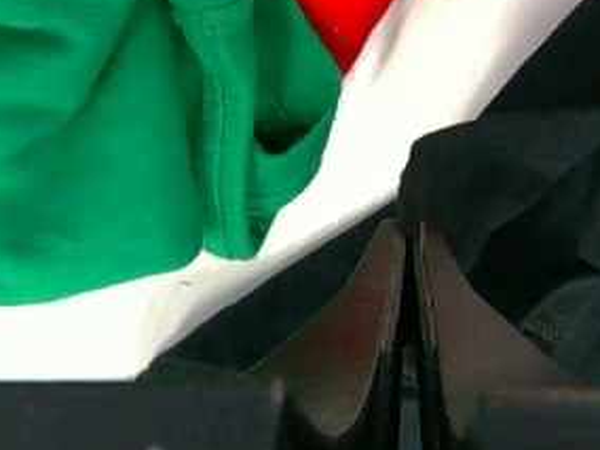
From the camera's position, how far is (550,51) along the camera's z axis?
0.196m

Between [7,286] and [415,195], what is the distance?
0.283 feet

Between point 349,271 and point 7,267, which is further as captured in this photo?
point 349,271

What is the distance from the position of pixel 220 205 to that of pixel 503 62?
3.13 inches

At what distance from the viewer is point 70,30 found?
0.150m

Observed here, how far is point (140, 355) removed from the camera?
0.890ft

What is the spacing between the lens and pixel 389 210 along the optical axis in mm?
233

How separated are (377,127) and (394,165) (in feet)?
0.040

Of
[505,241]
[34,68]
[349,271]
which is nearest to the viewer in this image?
[34,68]

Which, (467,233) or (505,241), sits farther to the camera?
(505,241)

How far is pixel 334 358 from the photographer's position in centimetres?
8.9

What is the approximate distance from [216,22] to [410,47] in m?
0.067

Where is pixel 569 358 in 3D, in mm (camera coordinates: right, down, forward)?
(81, 40, 246)

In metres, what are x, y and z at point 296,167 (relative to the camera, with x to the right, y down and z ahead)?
(0.000, -0.013, 0.189)

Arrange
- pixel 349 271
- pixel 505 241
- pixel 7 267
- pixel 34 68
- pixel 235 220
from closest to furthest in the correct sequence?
pixel 34 68, pixel 7 267, pixel 235 220, pixel 505 241, pixel 349 271

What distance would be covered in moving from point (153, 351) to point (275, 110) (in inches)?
4.50

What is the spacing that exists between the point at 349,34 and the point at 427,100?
41 mm

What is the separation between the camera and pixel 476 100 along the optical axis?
21.2 centimetres

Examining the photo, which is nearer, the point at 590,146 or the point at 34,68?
the point at 34,68

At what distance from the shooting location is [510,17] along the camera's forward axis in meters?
0.199

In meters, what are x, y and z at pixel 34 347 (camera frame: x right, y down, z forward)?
(-0.080, 0.037, 0.274)

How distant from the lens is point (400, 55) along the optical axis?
209 millimetres

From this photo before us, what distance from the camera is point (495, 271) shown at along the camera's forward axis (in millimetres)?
225
